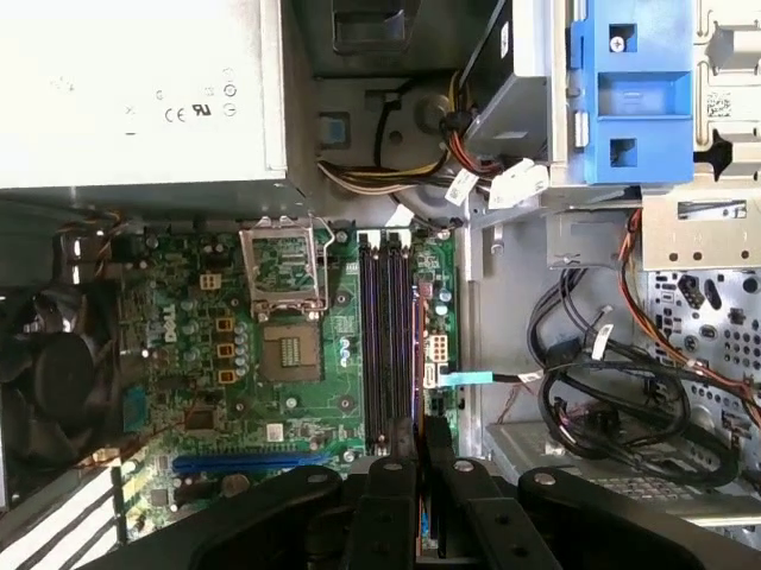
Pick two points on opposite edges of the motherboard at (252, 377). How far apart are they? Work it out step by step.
Actual size ≈ 22.3 cm
Endpoints: (132, 382), (448, 369)
Apparent size = √((448 − 132)² + (382 − 369)²) = 316 px
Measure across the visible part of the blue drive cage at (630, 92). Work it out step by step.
Actual size ≈ 4.2 cm
Endpoints: (582, 92), (692, 92)
Apparent size = 692 − 582 = 110 px
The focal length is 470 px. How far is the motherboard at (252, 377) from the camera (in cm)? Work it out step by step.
Depth = focal length × actual size ÷ apparent size = 470 × 22.3 ÷ 316 = 33.2 cm
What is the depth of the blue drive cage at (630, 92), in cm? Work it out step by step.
Depth = focal length × actual size ÷ apparent size = 470 × 4.2 ÷ 110 = 17.9 cm
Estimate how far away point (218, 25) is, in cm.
18.4
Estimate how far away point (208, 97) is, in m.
0.185
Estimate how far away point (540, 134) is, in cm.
27.5
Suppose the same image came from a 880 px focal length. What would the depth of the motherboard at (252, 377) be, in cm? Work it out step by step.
Depth = focal length × actual size ÷ apparent size = 880 × 22.3 ÷ 316 = 62.1 cm
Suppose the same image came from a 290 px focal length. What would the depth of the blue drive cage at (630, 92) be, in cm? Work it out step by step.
Depth = focal length × actual size ÷ apparent size = 290 × 4.2 ÷ 110 = 11.1 cm
